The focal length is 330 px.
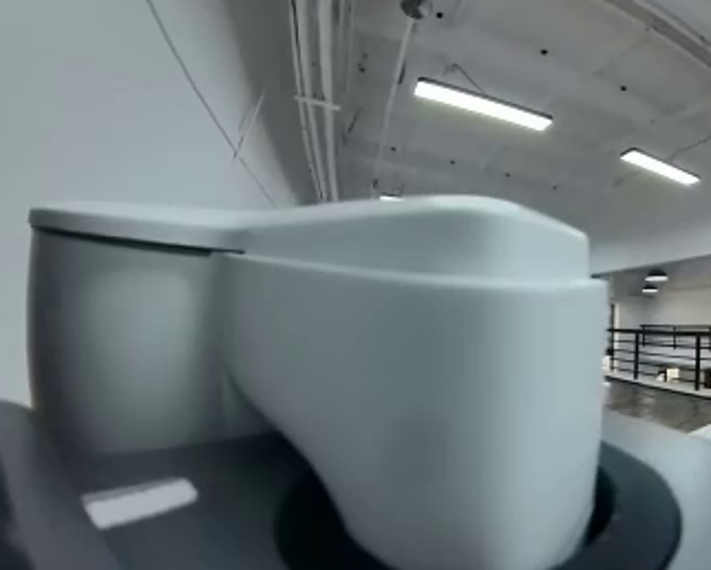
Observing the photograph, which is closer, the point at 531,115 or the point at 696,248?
the point at 531,115

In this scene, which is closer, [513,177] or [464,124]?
[464,124]

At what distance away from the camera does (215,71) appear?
1945mm

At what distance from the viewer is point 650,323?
14.746 ft

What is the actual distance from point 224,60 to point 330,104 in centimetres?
85.7

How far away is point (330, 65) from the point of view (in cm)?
205.3

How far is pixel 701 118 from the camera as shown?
1958 mm

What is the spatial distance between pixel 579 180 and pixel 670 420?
13.204 feet

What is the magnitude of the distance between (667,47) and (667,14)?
0.58m

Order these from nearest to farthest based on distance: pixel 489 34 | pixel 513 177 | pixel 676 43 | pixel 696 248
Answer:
pixel 676 43 < pixel 489 34 < pixel 696 248 < pixel 513 177

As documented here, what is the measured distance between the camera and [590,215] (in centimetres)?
514.7

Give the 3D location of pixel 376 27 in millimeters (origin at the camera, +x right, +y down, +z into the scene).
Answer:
(10, -2234, 2504)

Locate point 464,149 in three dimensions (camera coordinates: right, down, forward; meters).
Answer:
(1.538, -2.043, 4.545)

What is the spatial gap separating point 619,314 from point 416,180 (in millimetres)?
4783

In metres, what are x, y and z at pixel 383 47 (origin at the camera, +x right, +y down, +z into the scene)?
(0.103, -2.258, 2.800)

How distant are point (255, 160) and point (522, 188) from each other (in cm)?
476.2

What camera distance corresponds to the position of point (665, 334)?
3638 mm

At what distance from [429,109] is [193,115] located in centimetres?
284.6

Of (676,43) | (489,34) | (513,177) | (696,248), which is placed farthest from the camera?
(513,177)

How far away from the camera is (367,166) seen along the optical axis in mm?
5741

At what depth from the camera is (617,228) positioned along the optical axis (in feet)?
14.80

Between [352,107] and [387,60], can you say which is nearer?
[387,60]

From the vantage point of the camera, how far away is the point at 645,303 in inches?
180.54
